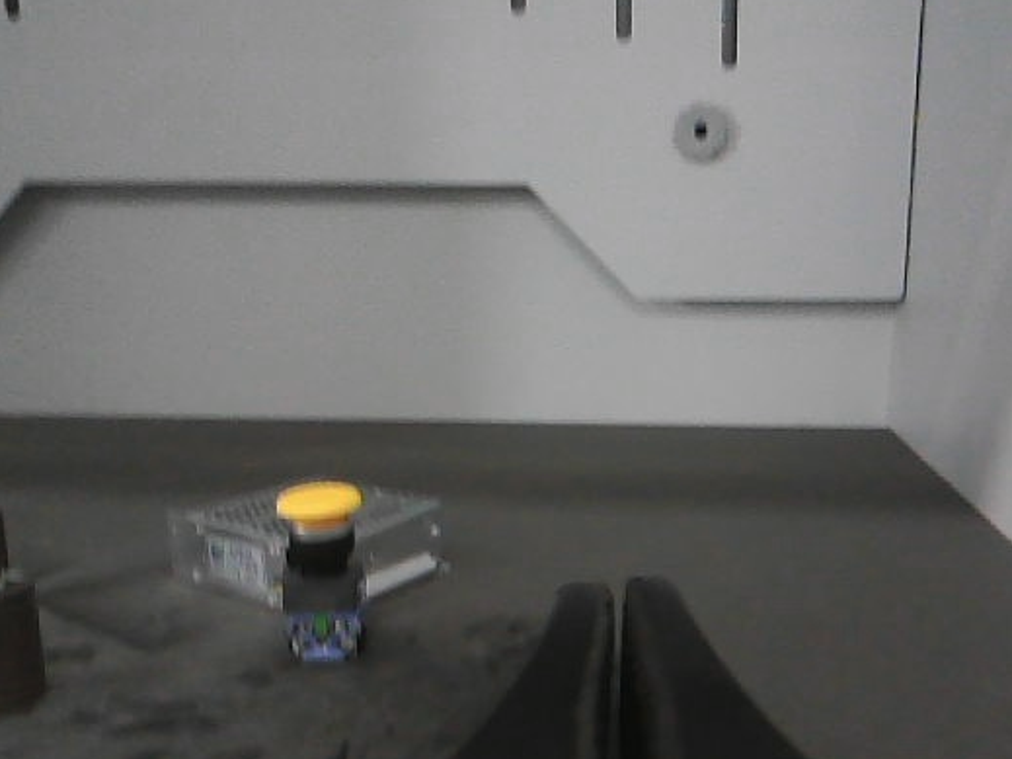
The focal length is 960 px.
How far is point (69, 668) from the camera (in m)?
0.449
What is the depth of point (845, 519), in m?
0.675
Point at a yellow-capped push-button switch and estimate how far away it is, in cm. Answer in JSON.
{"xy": [314, 506], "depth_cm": 44.3}
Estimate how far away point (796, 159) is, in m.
0.913
